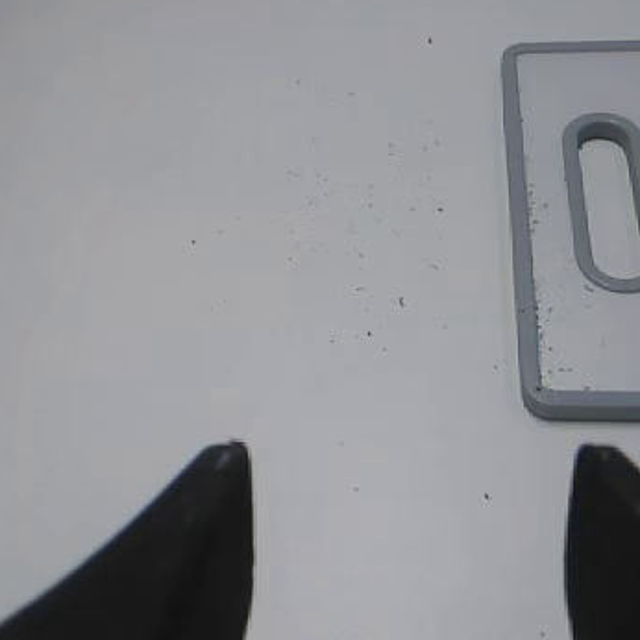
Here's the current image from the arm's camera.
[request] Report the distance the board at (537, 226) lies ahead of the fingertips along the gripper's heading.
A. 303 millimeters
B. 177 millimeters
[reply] A
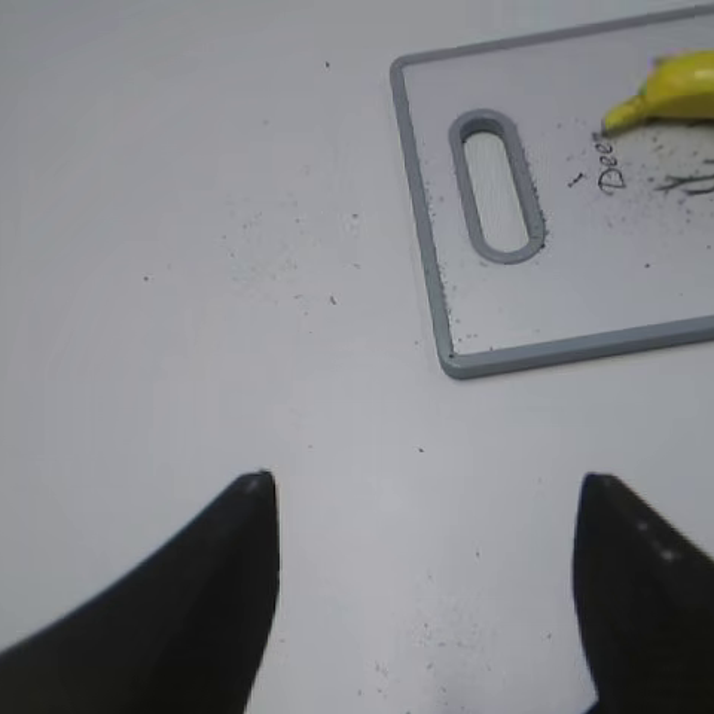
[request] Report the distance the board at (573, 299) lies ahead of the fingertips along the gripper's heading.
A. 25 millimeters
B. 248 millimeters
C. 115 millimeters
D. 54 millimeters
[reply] B
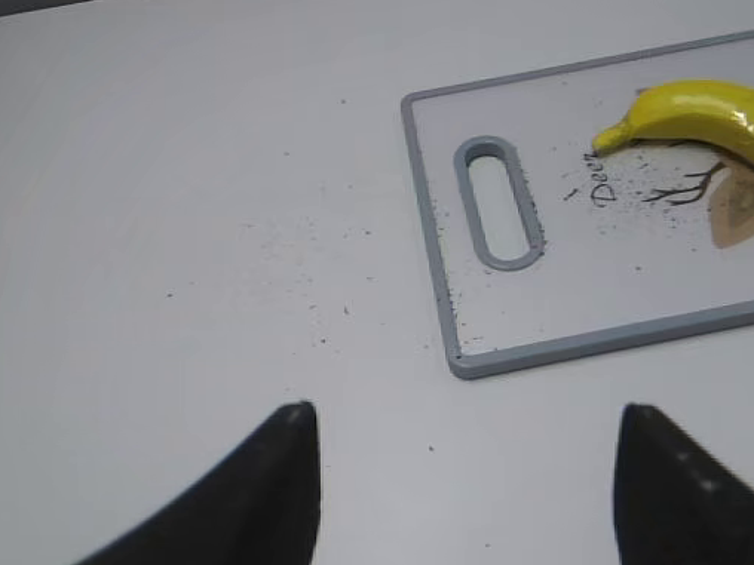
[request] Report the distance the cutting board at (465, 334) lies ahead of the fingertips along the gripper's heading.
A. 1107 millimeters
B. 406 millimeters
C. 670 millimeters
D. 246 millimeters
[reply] D
